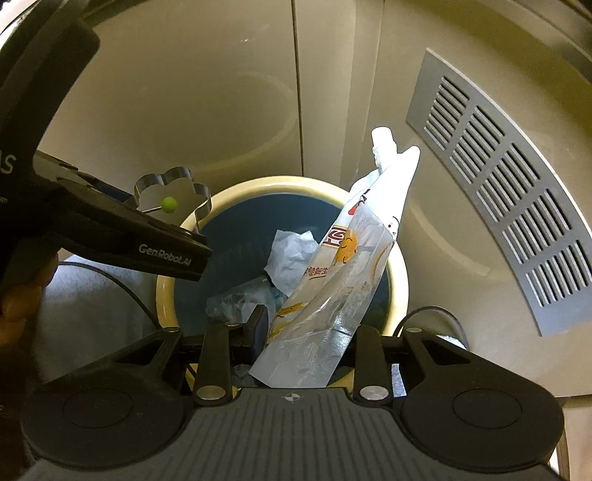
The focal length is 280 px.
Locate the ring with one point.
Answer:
(170, 192)

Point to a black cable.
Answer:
(122, 289)

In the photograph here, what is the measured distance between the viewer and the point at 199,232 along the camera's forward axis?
1.134ft

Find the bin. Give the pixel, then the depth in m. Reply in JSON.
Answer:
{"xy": [281, 185], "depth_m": 0.362}

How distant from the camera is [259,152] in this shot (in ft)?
1.17

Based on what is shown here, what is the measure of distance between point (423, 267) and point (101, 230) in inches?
13.08

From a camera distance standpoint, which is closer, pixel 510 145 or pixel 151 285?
pixel 510 145

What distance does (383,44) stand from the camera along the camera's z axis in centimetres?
21.0

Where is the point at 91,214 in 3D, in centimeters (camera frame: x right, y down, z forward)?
(-7.8, -1.3, 8.5)

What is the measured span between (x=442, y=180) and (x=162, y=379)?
259mm

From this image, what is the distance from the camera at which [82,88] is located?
16.8 centimetres

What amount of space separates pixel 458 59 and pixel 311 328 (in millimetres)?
208

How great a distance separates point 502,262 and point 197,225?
1.095 feet

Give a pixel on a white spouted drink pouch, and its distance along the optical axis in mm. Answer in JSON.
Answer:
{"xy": [348, 259], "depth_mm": 125}

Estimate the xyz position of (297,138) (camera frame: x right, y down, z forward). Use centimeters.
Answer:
(0.4, -14.9, 35.9)

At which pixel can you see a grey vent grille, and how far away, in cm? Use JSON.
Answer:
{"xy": [518, 222], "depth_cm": 15.4}

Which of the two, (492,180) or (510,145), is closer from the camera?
(510,145)

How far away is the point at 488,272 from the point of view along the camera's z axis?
206 mm

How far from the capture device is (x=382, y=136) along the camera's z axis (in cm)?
17.0

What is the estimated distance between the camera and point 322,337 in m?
0.10

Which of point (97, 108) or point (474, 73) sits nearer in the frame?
point (474, 73)

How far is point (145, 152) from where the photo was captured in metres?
0.27
